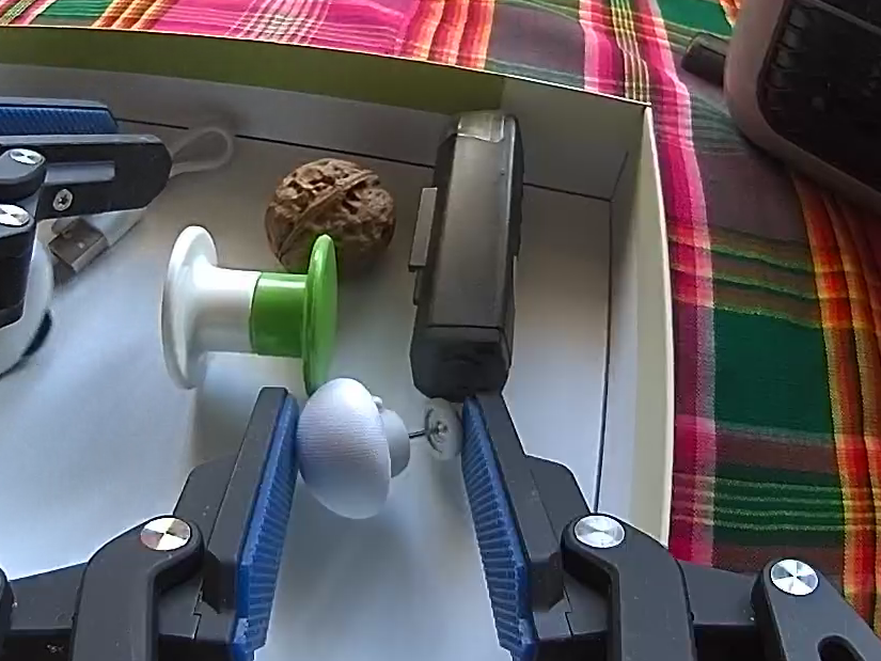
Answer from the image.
Input: If this image loads line by line from the bottom up, which of the white knob or the green-and-white spool appears on screen first?
Output: The white knob.
Input: Does the right half of the photo contain more or less of the green-and-white spool than the left half?
Output: Less.
